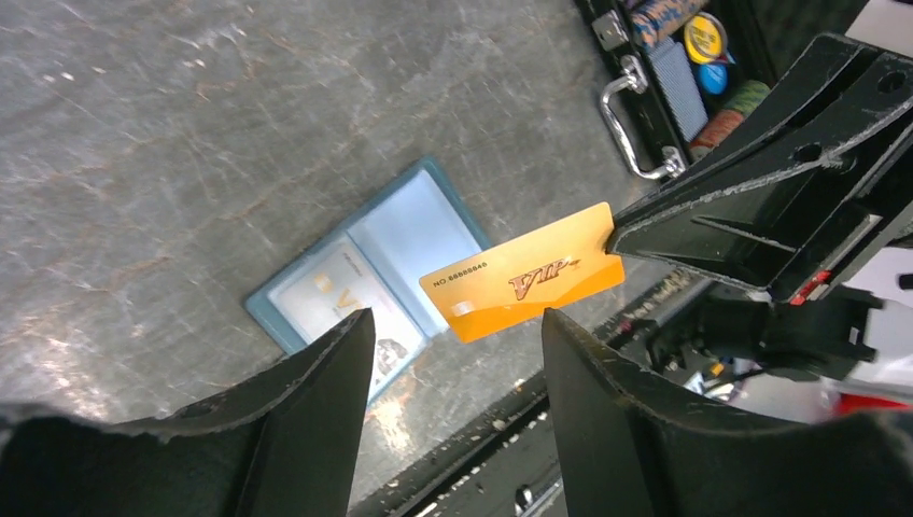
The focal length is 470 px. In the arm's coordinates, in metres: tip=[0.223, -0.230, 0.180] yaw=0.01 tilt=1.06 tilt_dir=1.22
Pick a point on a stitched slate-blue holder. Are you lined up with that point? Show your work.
Stitched slate-blue holder: at (413, 232)
Going straight down, the gripper lands at: (320, 307)
Offset right in the picture ≈ 0.061 m
Offset up in the picture ≈ 0.050 m
Picture right, in the arm's axes = (cos(yaw), sin(yaw)) = (cos(0.01), sin(0.01)) = (1.000, 0.010)
Picture up, in the arm's axes = (-sin(yaw), cos(yaw)) = (-0.010, 1.000)
Move = offset right * picture right + offset up * picture up = 0.061 * (1.000, 0.010) + 0.050 * (-0.010, 1.000) = (0.060, 0.051) m
Goal = tip + move = (0.223, -0.230) + (0.060, 0.051) = (0.283, -0.179) m
Distance to move = sqrt(0.060^2 + 0.051^2) = 0.079 m
Lined up (within 0.02 m)? 0.079 >= 0.02, so no
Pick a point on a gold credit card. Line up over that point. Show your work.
Gold credit card: at (549, 268)
Going straight down, the gripper lands at: (320, 307)
Offset right in the picture ≈ 0.060 m
Offset up in the picture ≈ 0.019 m
Picture right, in the arm's axes = (cos(yaw), sin(yaw)) = (cos(0.01), sin(0.01)) = (1.000, 0.010)
Picture up, in the arm's axes = (-sin(yaw), cos(yaw)) = (-0.010, 1.000)
Move = offset right * picture right + offset up * picture up = 0.060 * (1.000, 0.010) + 0.019 * (-0.010, 1.000) = (0.060, 0.020) m
Goal = tip + move = (0.223, -0.230) + (0.060, 0.020) = (0.283, -0.210) m
Distance to move = sqrt(0.060^2 + 0.020^2) = 0.063 m
Lined up to begin with (within 0.02 m)? 0.063 >= 0.02, so no
